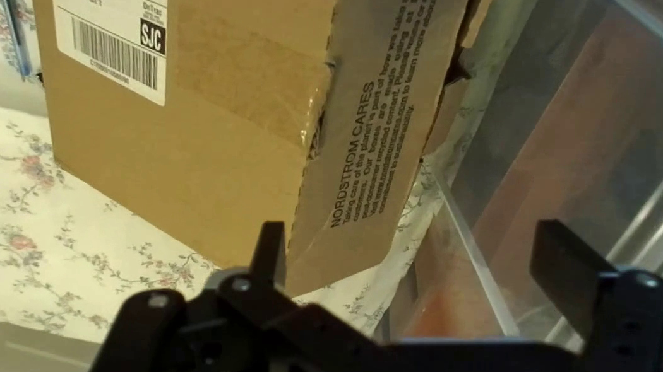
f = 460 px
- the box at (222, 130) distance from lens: 29.5 cm
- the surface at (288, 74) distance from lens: 24.8 cm
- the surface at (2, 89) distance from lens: 45.4 cm
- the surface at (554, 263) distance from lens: 14.8 cm
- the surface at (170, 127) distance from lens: 32.2 cm
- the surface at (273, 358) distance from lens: 9.7 cm
